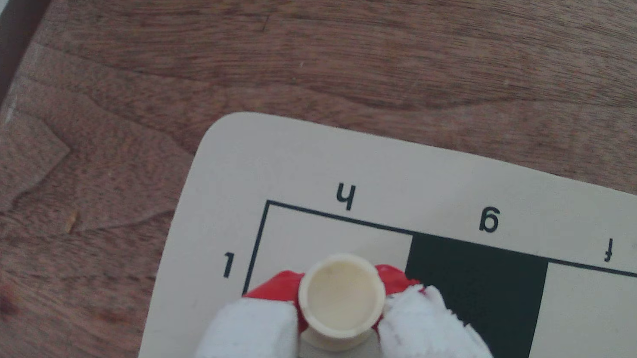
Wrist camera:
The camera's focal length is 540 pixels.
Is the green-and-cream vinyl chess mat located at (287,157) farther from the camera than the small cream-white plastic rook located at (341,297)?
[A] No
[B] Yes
[B] Yes
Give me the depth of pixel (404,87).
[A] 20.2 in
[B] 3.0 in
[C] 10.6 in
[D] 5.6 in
[D] 5.6 in
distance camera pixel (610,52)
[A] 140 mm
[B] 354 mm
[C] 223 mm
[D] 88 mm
[A] 140 mm
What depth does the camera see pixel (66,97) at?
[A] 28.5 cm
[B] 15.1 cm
[B] 15.1 cm
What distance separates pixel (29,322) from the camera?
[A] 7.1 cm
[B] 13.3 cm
[B] 13.3 cm
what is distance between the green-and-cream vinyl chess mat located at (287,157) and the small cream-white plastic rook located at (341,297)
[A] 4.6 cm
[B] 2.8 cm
[A] 4.6 cm
